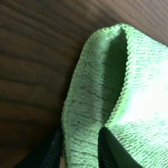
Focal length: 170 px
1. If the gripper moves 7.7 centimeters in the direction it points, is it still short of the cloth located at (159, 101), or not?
No.
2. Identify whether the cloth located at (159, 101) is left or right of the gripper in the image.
Right.
